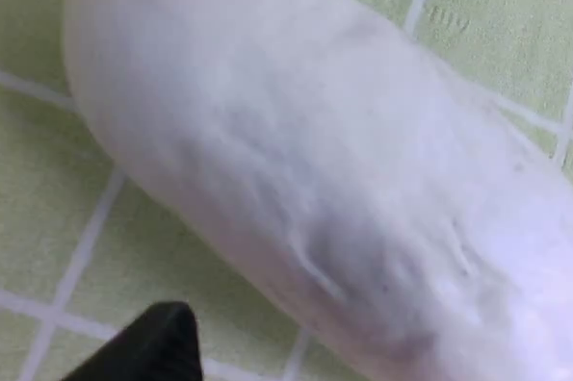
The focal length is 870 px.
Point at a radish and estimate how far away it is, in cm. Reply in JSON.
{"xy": [335, 160], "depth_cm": 14.4}
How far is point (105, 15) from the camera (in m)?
0.153
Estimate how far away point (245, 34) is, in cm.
14.5
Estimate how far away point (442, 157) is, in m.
0.149
